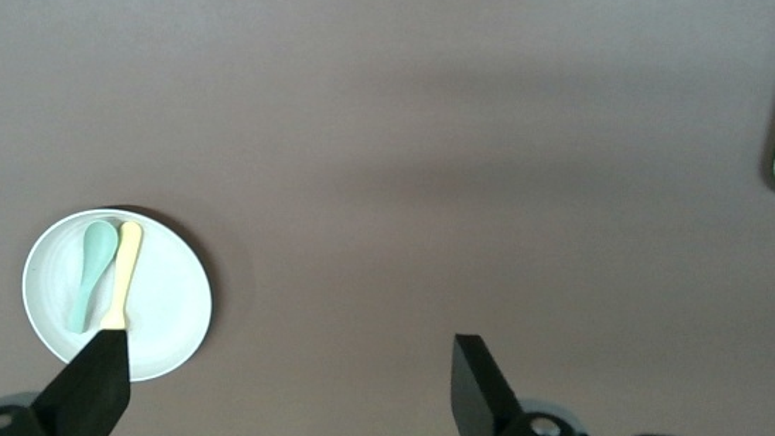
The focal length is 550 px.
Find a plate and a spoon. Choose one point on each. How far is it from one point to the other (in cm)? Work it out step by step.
Plate: pixel (170, 299), depth ≈ 59.4 cm
Spoon: pixel (101, 237), depth ≈ 56.0 cm
Gap across the image ≈ 9.5 cm
Depth gap = 59.4 − 56.0 = 3.4 cm
Total distance = √(gap across the image² + depth gap²) = √(9.5² + 3.4²) = 10.1 cm
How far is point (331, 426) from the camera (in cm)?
63.0
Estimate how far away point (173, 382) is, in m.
0.62
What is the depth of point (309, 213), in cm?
57.1
